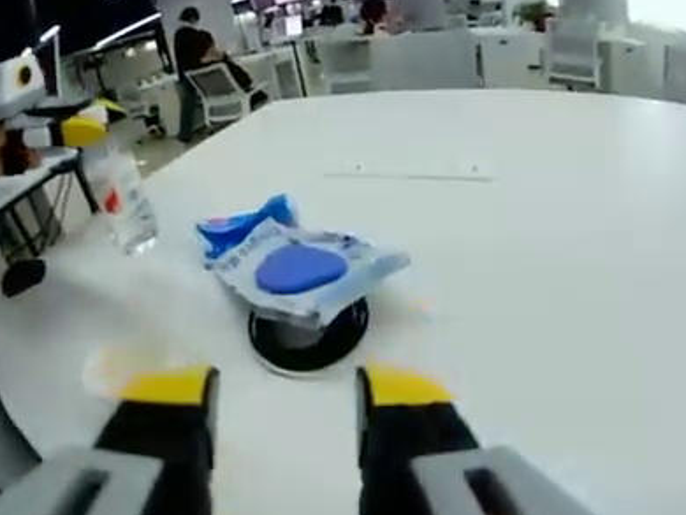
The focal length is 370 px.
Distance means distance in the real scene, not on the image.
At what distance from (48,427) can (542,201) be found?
0.634 meters

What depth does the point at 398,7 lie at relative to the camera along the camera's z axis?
7.545ft

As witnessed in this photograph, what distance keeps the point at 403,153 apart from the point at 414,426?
2.007ft

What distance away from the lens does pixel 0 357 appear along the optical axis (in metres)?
0.315

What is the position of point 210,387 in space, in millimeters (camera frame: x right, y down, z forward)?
(-34, 36, 90)

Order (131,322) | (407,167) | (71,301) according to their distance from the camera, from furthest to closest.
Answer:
1. (407,167)
2. (71,301)
3. (131,322)

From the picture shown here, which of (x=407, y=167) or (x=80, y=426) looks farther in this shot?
(x=407, y=167)

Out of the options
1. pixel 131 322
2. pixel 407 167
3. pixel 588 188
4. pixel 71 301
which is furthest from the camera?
pixel 407 167

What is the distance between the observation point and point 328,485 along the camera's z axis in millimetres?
217

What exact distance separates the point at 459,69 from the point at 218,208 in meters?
1.138

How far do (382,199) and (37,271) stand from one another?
573 millimetres

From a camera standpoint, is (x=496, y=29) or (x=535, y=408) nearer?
(x=535, y=408)

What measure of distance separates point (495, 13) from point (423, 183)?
535.6 centimetres

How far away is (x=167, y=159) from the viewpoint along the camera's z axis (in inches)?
134.84

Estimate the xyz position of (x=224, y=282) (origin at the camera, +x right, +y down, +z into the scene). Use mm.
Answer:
(-131, 29, 397)

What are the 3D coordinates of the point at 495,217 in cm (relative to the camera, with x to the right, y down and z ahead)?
(19.5, -4.6, 44.1)

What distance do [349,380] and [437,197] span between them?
0.307 meters

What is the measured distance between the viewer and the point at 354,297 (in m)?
0.296

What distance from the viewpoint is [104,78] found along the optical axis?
4.095 meters

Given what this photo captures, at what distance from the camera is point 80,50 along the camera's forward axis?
3689 mm

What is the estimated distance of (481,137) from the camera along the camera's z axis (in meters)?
0.656

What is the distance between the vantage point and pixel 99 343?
34.3cm

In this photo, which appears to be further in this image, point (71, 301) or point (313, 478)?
point (71, 301)
